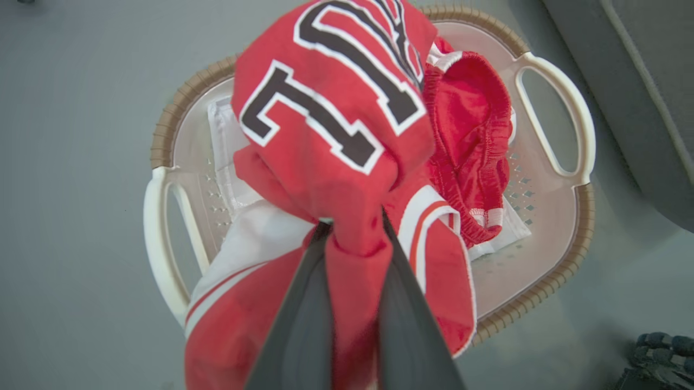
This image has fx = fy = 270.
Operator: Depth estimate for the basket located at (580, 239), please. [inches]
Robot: 7.8in
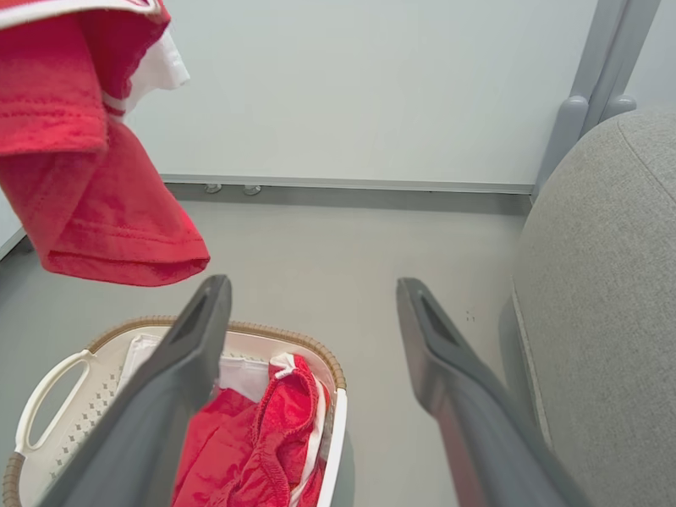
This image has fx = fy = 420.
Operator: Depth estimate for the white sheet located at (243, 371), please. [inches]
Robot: 19.1in
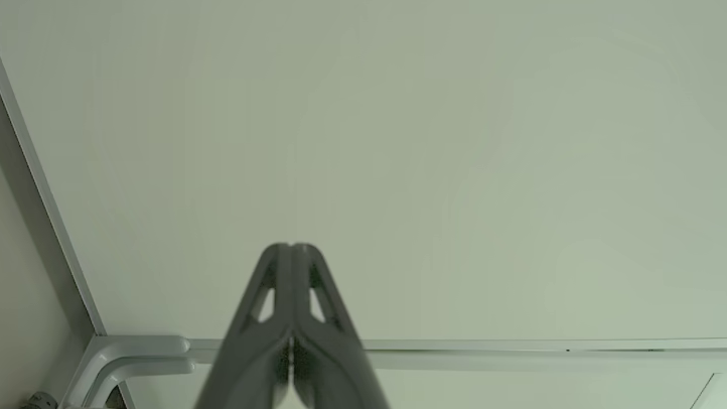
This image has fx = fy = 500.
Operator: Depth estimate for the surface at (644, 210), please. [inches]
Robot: 29.7in
